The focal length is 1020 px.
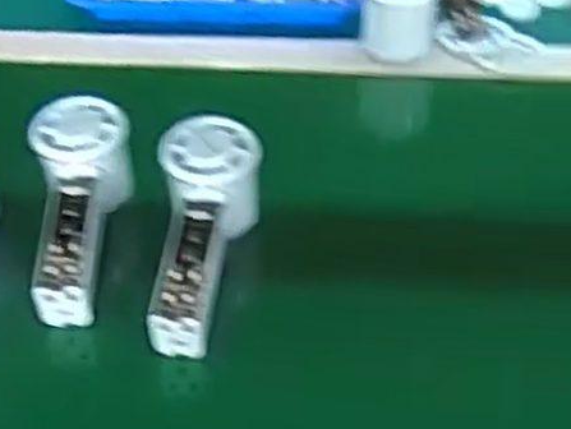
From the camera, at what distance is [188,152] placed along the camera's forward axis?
613 millimetres

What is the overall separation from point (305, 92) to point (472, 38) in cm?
14.1

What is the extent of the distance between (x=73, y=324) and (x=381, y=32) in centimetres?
33.6

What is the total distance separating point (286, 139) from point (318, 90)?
0.162 ft

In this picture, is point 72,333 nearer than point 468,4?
Yes

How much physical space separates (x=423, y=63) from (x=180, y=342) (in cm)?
33.0

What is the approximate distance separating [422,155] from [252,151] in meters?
0.259

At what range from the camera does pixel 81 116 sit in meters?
0.642

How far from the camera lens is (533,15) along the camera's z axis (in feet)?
2.765

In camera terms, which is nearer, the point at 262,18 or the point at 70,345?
the point at 70,345

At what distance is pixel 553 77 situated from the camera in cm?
78.0

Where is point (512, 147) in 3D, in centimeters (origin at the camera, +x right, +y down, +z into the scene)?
(18.7, -5.5, 83.3)

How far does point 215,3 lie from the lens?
85.8 cm

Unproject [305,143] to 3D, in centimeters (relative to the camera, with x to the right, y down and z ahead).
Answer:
(1.7, -5.9, 84.8)

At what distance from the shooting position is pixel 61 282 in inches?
22.66

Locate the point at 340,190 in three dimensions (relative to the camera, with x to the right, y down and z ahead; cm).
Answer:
(4.6, -2.0, 85.4)

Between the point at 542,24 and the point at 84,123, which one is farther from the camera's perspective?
the point at 542,24

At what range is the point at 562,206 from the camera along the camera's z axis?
847 millimetres

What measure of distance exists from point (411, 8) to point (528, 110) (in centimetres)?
13.2

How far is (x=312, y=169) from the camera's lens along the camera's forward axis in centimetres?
85.1

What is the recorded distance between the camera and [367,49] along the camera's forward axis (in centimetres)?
77.9
